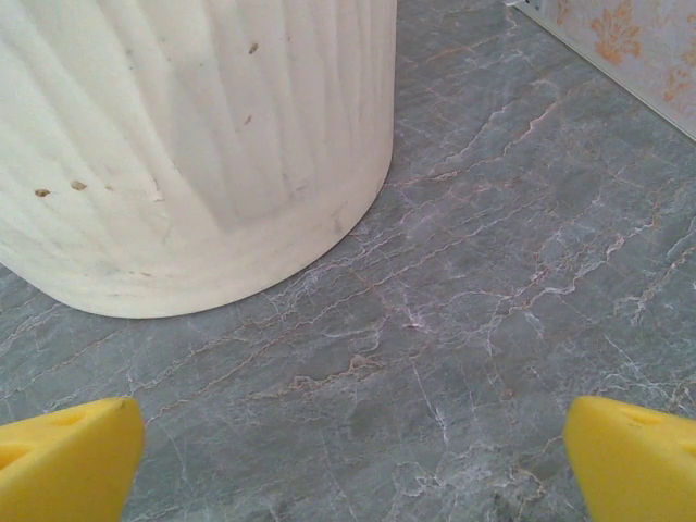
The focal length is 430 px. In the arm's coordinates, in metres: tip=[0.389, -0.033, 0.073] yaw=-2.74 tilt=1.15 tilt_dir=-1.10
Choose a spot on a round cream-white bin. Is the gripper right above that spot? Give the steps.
Round cream-white bin: pixel (194, 146)
Where the gripper would land: (377, 477)
Gap right in the picture ≈ -0.043 m
Gap up in the picture ≈ 0.070 m
Picture right, in the arm's axes = (cos(yaw), sin(yaw)) = (cos(-2.74), sin(-2.74)) = (-0.920, -0.391)
Picture up, in the arm's axes = (-sin(yaw), cos(yaw)) = (0.391, -0.920)
Move = gap right * picture right + gap up * picture up = -0.043 * (-0.920, -0.391) + 0.070 * (0.391, -0.920) = (0.067, -0.048) m
New position = tip + move = (0.389, -0.033) + (0.067, -0.048) = (0.456, -0.081) m
Distance to move = sqrt(0.067^2 + (-0.048)^2) = 0.082 m
Lined up (within 0.02 m)? 0.082 >= 0.02, so no
